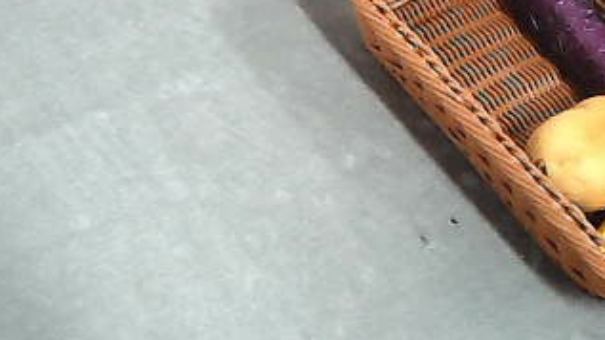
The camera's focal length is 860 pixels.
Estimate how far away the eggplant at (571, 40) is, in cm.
53.2
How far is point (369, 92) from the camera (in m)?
0.546
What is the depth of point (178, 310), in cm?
43.3
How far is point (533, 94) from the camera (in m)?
0.573
